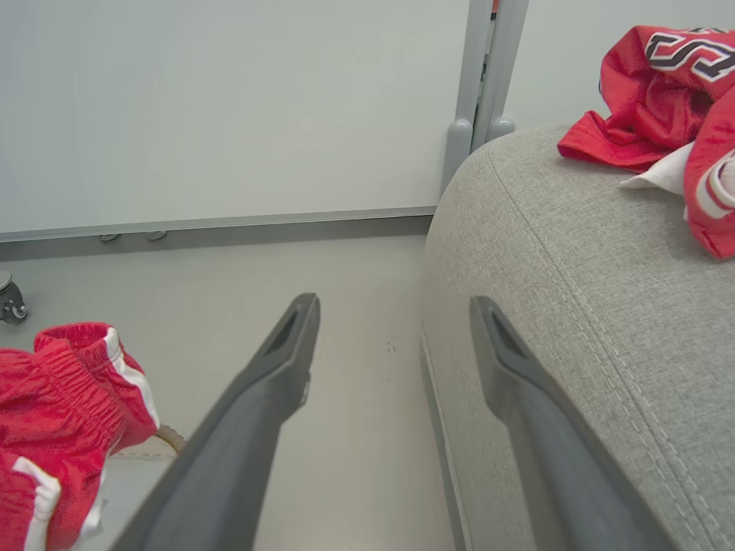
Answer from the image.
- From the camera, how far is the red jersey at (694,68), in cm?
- 20.5 cm
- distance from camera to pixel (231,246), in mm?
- 733 mm
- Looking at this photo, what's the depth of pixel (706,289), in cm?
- 17.3 cm
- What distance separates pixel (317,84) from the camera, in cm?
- 53.2 cm
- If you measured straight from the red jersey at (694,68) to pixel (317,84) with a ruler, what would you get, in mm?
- 445 mm
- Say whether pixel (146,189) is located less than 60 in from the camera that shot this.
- yes
